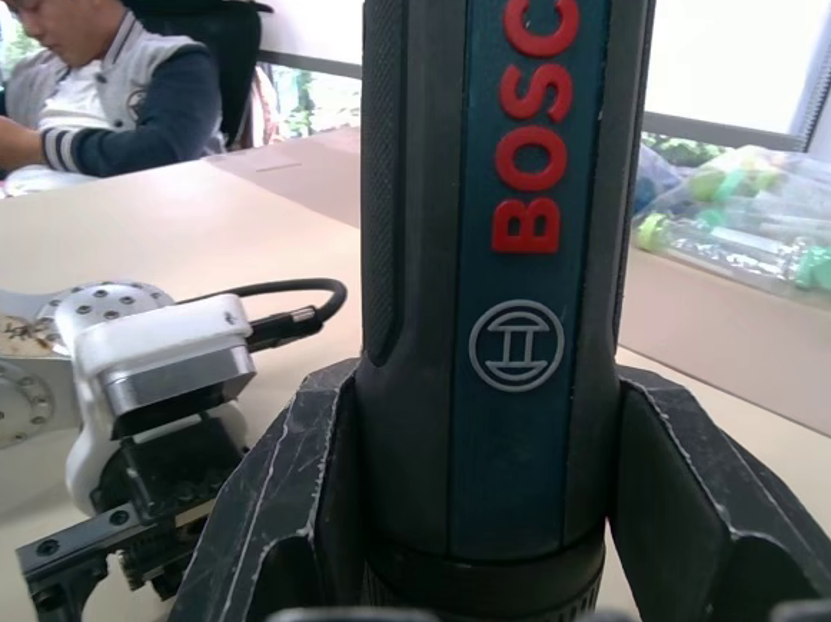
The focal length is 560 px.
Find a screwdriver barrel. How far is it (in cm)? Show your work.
Pixel: (504, 232)
Opposite edges: (363, 310), (618, 314)
Span in pixels = √((618 − 363)² + (314 − 310)²) = 255 px
True span ≈ 3.2 cm
Depth = focal length × true span / span in pixels = 560 × 3.2 / 255 = 7.0 cm
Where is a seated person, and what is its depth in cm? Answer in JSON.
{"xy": [89, 86], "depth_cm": 117.1}
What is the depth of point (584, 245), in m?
0.066
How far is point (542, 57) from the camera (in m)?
0.062
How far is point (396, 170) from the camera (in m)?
0.065
